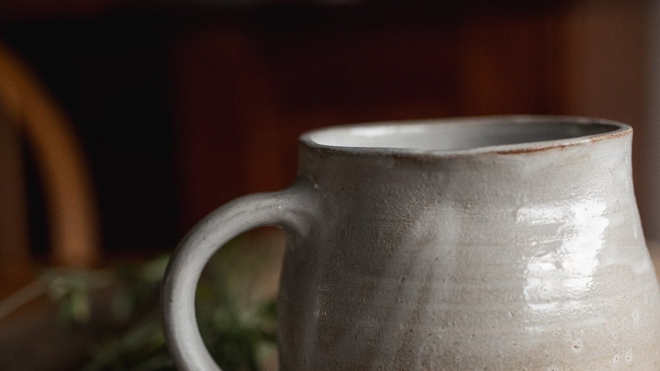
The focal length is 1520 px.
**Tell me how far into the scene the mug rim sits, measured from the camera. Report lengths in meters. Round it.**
0.36

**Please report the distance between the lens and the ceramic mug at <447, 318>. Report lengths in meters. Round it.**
0.36

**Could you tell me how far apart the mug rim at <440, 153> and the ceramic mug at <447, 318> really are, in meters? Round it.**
0.04

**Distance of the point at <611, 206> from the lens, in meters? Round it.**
0.38

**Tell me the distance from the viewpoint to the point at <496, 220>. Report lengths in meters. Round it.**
0.36

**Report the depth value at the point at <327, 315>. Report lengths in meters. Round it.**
0.38

